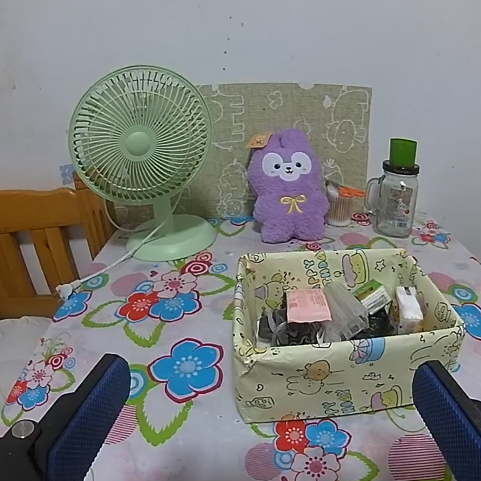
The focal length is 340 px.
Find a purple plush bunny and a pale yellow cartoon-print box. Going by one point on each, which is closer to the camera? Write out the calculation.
Purple plush bunny: pixel (291, 194), depth ≈ 59.9 cm
Pale yellow cartoon-print box: pixel (343, 383), depth ≈ 26.1 cm
Compare the depths: 26.1 < 59.9
Closer to the camera: pale yellow cartoon-print box
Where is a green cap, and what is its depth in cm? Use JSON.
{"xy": [403, 152], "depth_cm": 56.9}
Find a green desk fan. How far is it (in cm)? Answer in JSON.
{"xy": [141, 155], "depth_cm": 44.2}
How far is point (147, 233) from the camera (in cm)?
60.9
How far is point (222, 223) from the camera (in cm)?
70.7
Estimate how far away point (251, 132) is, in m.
0.660
